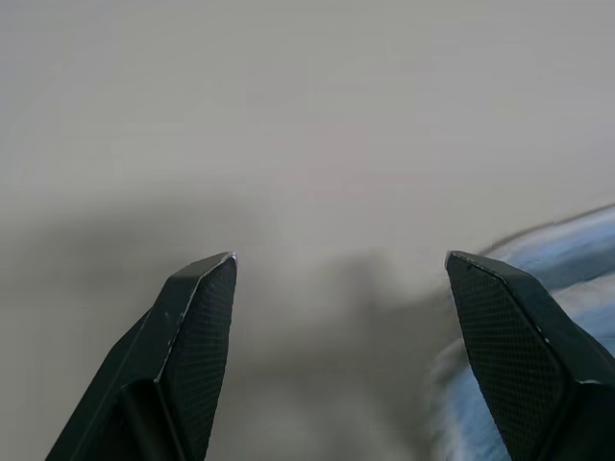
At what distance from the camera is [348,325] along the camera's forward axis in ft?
0.394

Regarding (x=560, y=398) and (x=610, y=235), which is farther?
(x=610, y=235)

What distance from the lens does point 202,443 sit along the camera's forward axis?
7.0 centimetres

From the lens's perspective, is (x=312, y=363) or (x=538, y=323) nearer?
(x=538, y=323)

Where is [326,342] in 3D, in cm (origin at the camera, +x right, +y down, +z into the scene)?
(0.6, 3.4, 11.6)

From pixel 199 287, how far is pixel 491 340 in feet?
0.197

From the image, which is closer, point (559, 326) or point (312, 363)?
point (559, 326)

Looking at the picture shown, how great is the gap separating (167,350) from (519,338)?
0.061 meters

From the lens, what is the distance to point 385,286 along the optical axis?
0.422ft

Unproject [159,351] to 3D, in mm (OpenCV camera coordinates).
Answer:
(-24, 19, 61)

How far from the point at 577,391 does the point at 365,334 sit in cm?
6.6

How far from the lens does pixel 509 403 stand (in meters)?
0.071

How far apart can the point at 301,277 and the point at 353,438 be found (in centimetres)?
5.1

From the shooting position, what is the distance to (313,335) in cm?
11.7

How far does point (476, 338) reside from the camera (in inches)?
3.35

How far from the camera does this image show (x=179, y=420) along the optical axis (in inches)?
2.45

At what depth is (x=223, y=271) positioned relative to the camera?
9.0 centimetres

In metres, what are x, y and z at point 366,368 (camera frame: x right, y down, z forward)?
(0.018, 0.040, 0.112)

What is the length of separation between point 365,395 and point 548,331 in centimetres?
5.8

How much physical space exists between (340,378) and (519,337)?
0.056m

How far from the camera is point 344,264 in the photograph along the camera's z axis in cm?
13.3
